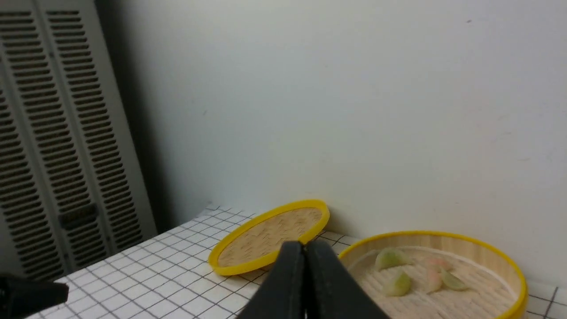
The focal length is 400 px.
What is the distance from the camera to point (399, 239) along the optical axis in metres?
0.682

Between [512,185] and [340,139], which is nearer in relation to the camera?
[512,185]

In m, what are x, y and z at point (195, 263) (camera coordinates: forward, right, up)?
(0.830, -0.199, -0.200)

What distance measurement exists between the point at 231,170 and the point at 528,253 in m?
0.679

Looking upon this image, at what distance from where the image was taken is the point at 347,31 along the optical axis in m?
0.682

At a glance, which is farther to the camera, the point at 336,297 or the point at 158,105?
the point at 158,105

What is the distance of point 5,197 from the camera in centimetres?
94.2

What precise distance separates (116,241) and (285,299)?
1.207 metres

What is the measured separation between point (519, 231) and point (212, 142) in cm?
72.3

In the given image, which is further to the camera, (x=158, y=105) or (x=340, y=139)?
(x=158, y=105)

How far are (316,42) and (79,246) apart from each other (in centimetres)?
82.9

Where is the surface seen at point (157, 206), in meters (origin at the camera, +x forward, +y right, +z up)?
(1.404, -0.470, -0.139)

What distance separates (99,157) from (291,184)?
57.8 centimetres

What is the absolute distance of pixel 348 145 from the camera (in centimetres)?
75.9

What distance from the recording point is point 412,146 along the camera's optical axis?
0.672 metres

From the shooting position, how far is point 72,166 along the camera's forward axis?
3.482 ft

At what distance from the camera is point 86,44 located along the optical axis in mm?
1086

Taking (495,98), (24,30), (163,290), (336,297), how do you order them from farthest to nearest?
(24,30) → (163,290) → (495,98) → (336,297)

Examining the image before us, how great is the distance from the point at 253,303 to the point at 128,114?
4.403 feet

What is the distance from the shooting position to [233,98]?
0.935 meters

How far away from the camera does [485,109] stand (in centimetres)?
57.6

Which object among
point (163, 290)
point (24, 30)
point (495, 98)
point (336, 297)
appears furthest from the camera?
point (24, 30)

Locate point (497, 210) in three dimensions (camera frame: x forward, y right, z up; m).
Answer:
(0.616, 0.314, -0.066)
